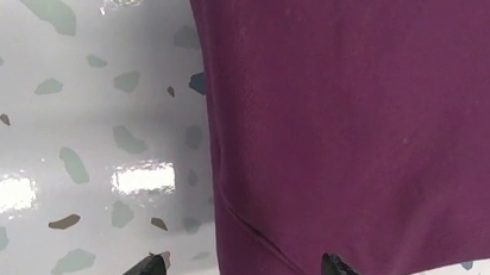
1. Must the jaws be moved left so they line up with the cloth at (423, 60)?
no
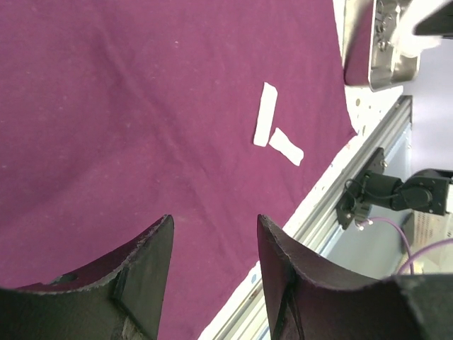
2. Must the jaws be moved left so they line up with the cloth at (129, 98)?
yes
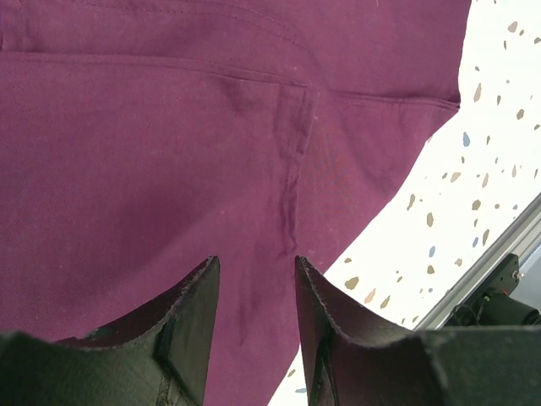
3. Must the jaws be moved left so they line up with the cloth at (243, 131)?
yes
